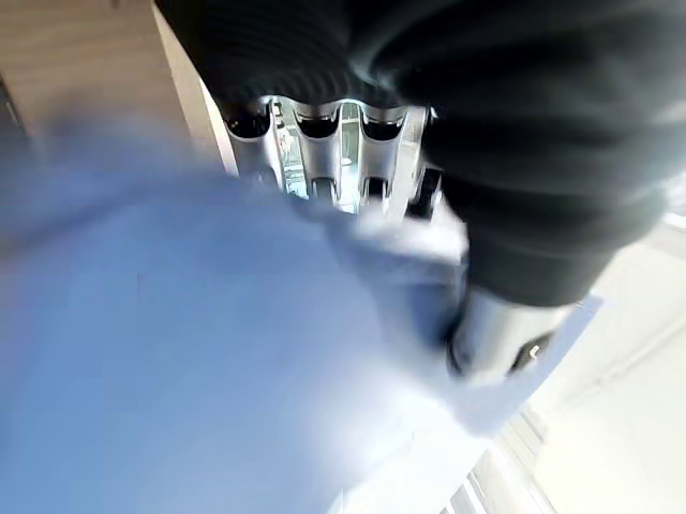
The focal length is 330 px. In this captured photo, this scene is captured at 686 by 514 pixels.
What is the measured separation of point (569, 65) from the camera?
0.133 ft

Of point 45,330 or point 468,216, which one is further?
point 45,330

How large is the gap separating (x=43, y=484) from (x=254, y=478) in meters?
0.045

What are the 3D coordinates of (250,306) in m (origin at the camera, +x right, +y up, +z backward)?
(-0.029, -0.009, -0.096)

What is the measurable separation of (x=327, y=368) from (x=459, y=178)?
63mm

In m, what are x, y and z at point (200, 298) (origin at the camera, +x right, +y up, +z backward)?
(-0.043, -0.006, -0.095)

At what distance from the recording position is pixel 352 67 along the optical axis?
0.206 ft

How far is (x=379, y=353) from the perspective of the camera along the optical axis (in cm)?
10.4

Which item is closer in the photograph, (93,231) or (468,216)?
(468,216)

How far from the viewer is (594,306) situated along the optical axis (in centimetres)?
16.9

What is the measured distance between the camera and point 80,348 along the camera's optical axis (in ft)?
0.286

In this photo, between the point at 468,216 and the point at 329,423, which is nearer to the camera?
the point at 468,216

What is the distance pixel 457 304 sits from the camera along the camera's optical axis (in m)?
0.109

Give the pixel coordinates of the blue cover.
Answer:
[192,363]

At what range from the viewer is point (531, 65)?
0.043 metres

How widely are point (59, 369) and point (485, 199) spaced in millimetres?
106

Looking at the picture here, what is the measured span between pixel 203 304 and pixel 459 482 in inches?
4.69

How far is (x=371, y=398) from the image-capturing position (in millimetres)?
101
